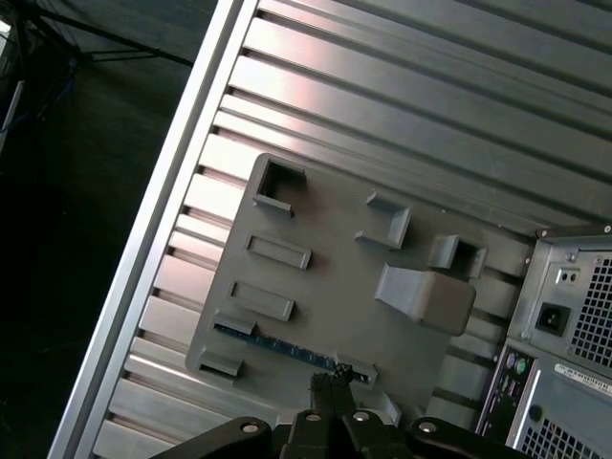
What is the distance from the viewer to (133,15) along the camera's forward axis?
4.033 ft

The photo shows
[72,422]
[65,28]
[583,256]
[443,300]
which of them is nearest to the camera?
[443,300]

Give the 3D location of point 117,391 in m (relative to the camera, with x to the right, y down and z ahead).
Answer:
(-0.170, 0.143, 0.341)

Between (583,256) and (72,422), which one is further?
(72,422)

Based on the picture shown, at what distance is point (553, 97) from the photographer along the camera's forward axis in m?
0.35

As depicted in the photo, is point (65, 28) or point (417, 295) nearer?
point (417, 295)

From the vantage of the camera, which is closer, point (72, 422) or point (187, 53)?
point (72, 422)

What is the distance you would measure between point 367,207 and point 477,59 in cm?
17.7

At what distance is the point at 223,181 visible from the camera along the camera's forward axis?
13.95 inches

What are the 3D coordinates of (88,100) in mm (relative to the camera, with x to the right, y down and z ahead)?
(-696, -431, 1208)

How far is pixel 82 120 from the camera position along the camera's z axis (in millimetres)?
1204

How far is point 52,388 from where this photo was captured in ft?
3.77

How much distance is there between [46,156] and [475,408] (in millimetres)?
1364

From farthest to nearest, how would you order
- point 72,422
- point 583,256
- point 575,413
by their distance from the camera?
1. point 72,422
2. point 583,256
3. point 575,413

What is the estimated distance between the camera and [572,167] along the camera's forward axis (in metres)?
0.35

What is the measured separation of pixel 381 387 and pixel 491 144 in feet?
0.81

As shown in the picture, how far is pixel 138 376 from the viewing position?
1.129 feet

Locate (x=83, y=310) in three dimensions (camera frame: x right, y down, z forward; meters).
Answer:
(-0.685, 0.235, 1.165)

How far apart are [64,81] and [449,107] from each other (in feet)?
3.97

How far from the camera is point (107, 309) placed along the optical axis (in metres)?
0.34

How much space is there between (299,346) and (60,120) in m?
1.26

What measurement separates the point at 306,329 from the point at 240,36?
27.9cm

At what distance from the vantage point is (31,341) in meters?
1.16
